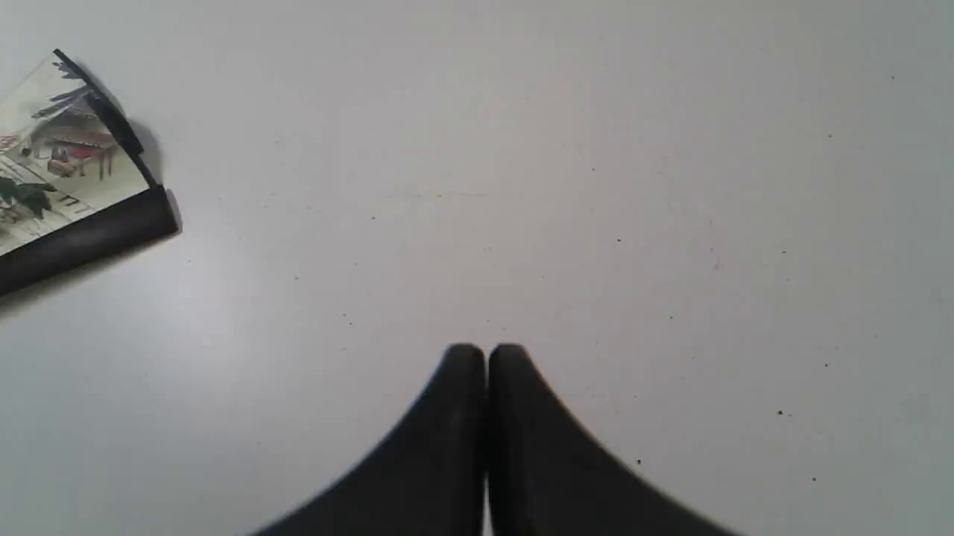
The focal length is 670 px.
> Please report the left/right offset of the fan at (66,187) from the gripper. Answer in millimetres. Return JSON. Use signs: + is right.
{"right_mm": -235}
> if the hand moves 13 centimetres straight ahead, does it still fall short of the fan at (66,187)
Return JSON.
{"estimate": true}
